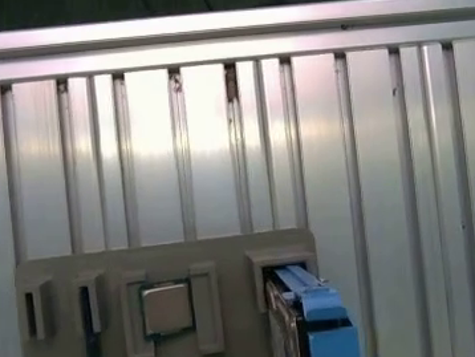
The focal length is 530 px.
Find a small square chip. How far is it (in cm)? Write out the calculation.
Position in the image: (165, 311)
Edges: (164, 286), (169, 333)
Apparent span = sqrt((169 - 164)^2 + (333 - 286)^2) = 47 px
Physical span: about 3.2 cm
Depth = focal length * physical span / apparent span = 530 * 3.2 / 47 = 36.1 cm
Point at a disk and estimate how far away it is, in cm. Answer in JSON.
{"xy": [312, 319], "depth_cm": 21.2}
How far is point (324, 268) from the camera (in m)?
0.376
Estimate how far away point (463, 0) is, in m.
0.383
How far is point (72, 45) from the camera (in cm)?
37.6
